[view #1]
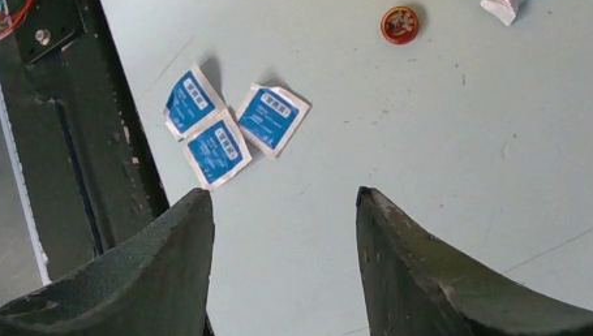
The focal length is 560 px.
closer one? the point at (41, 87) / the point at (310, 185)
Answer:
The point at (310, 185).
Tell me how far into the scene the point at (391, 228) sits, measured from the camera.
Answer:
11.2 centimetres.
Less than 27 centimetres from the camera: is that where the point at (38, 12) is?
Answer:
Nope.
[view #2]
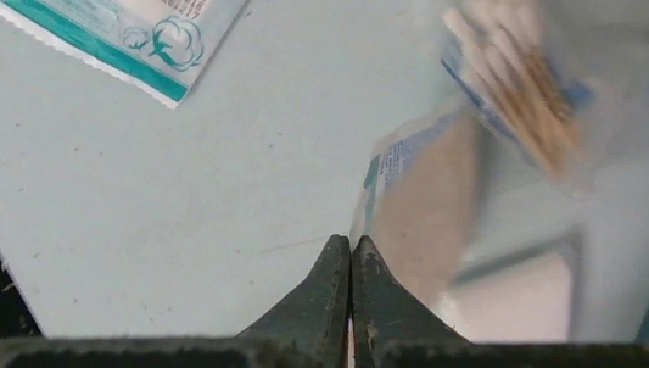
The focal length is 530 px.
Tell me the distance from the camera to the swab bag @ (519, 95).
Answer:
20.3 centimetres.
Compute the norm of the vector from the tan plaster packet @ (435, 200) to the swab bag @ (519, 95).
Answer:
5.7 centimetres.
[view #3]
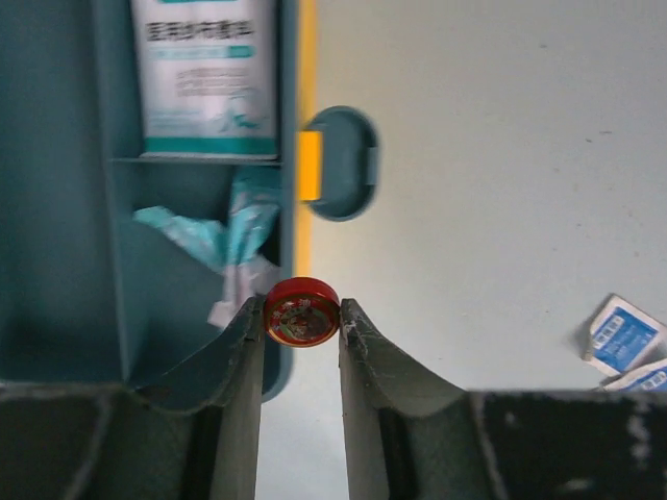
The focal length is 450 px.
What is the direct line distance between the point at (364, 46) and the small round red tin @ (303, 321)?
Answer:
20.6 centimetres.
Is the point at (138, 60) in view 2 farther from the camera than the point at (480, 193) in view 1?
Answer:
Nope.
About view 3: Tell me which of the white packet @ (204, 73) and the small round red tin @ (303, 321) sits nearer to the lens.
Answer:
The small round red tin.
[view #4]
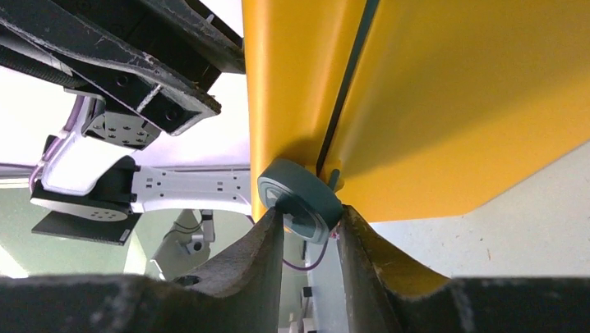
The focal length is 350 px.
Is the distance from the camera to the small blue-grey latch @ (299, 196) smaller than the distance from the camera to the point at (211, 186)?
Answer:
Yep.
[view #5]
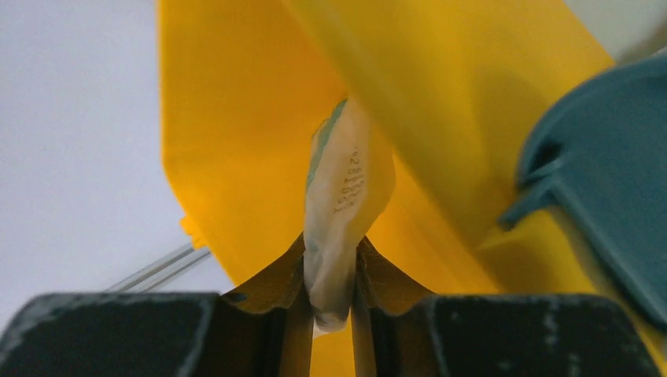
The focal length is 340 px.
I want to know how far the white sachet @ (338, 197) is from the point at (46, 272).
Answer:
50.4 centimetres.
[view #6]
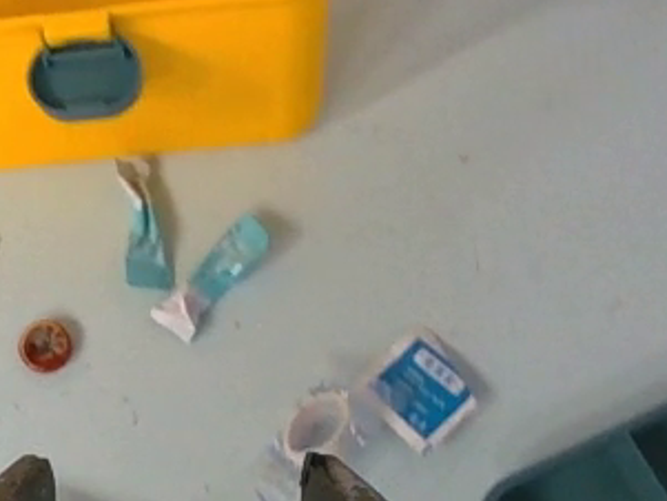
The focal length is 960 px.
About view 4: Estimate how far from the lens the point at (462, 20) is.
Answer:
8.1 centimetres.
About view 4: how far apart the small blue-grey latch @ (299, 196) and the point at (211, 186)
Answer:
46.1 centimetres.
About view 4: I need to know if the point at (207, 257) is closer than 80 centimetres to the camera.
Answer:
Nope.
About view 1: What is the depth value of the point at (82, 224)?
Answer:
47.6 centimetres.
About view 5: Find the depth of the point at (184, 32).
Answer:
10.3 centimetres.
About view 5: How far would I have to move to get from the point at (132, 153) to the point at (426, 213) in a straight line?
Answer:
37.5 centimetres.
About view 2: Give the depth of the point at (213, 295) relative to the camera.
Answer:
23.7 centimetres.
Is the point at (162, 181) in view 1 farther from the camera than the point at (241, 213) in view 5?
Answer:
Yep.
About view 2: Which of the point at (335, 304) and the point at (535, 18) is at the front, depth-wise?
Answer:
The point at (335, 304).
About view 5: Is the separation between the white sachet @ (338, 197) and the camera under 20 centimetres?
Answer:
Yep.
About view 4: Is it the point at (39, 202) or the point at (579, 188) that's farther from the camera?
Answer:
The point at (39, 202).
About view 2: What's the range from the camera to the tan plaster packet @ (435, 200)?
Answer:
22.9 centimetres.
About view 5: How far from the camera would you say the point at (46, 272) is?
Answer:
42.5 centimetres.
